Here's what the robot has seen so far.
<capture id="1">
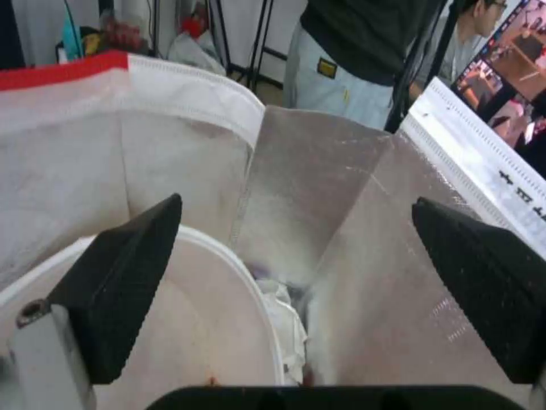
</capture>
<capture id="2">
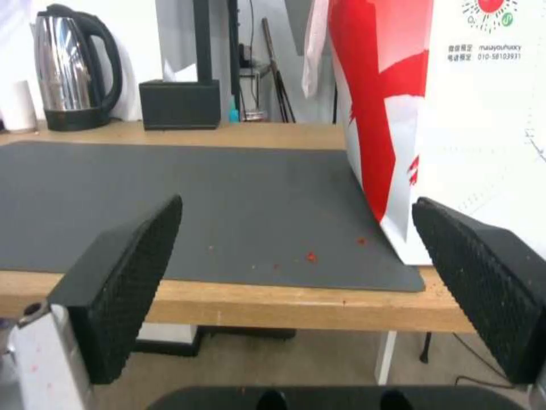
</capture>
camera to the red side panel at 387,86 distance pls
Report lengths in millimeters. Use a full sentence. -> In camera coordinates, the red side panel at 387,86 has a depth of 254 mm.
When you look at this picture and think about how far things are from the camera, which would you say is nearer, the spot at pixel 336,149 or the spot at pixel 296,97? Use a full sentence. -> The spot at pixel 336,149 and the spot at pixel 296,97 differ in depth, and the closer of them is the spot at pixel 336,149.
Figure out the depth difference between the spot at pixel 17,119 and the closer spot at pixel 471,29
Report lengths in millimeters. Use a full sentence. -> The camera's distance to the spot at pixel 17,119 is greater than its distance to the spot at pixel 471,29 by 489 mm.
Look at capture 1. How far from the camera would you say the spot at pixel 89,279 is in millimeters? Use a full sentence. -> Along the camera's viewing axis, the spot at pixel 89,279 is 71 mm out.
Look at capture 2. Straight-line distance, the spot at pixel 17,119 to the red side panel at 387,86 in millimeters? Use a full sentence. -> The segment joining the spot at pixel 17,119 and the red side panel at 387,86 has a length of 899 mm.
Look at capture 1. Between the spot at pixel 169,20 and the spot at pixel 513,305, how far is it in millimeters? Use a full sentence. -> The direct distance between the spot at pixel 513,305 and the spot at pixel 169,20 works out to 1950 mm.
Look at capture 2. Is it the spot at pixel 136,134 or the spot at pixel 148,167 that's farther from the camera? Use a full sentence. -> Between the spot at pixel 148,167 and the spot at pixel 136,134, the one that lies farther from the camera is the spot at pixel 136,134.
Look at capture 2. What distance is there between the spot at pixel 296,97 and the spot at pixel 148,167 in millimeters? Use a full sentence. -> Going straight from the spot at pixel 296,97 to the spot at pixel 148,167 covers 2469 mm.
